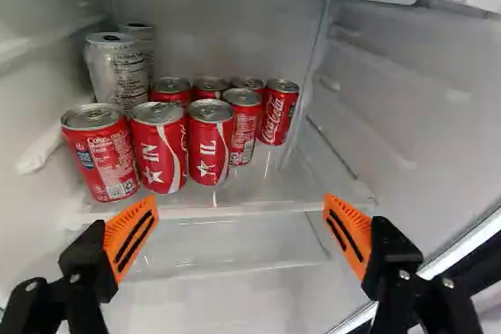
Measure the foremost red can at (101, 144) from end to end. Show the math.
True size: about 11.1 cm
Opposite edges: (84, 104), (125, 198)
Size in the image = sqrt((125 - 84)^2 + (198 - 104)^2) = 103 px
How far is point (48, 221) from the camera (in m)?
0.213
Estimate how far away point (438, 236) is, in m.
0.224
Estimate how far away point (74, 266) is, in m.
0.101
